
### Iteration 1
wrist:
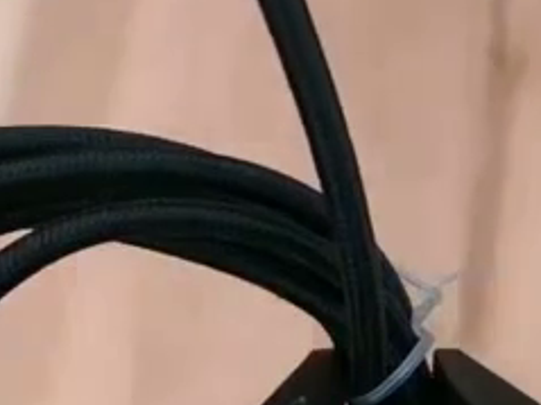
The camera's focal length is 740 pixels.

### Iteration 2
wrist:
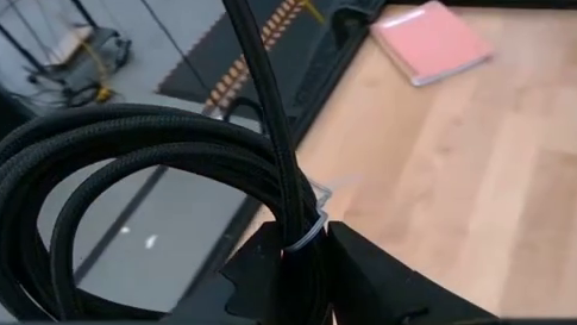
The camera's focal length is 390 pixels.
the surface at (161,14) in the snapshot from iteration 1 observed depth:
0.302 meters
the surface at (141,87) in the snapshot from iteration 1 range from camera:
0.294 meters
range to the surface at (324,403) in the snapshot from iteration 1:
0.083 meters
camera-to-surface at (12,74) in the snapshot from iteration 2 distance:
2.712 meters
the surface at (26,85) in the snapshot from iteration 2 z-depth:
2.641 meters
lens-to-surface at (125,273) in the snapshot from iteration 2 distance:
1.598 meters
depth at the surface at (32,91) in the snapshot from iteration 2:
2.603 meters
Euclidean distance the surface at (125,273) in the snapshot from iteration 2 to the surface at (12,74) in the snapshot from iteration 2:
2.041 meters
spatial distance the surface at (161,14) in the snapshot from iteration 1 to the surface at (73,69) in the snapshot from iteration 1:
0.041 meters
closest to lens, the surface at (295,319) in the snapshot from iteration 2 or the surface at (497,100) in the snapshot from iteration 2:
The surface at (295,319) in the snapshot from iteration 2
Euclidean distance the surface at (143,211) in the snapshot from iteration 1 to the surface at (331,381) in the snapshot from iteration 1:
0.033 meters
